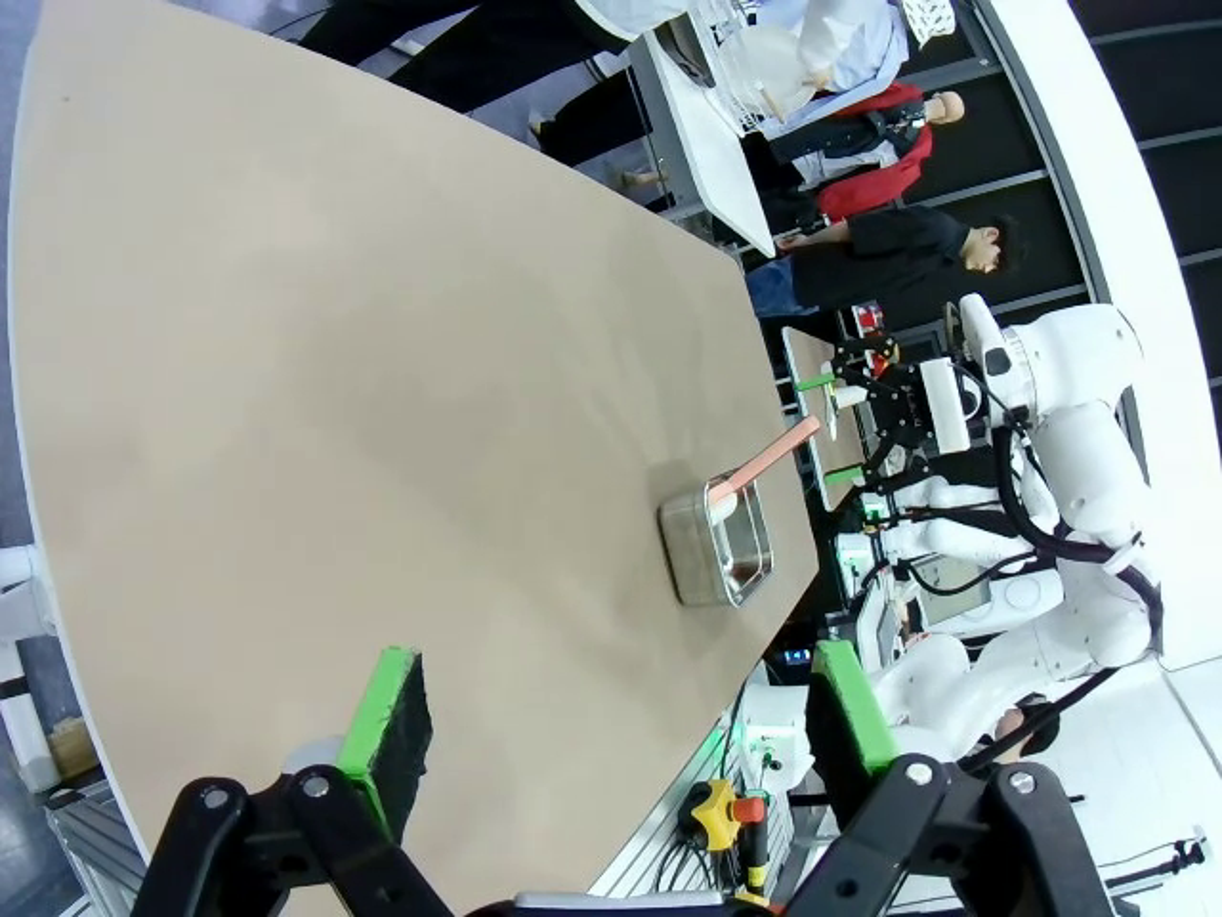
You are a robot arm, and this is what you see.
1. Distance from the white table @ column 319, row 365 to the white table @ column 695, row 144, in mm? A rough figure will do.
1147
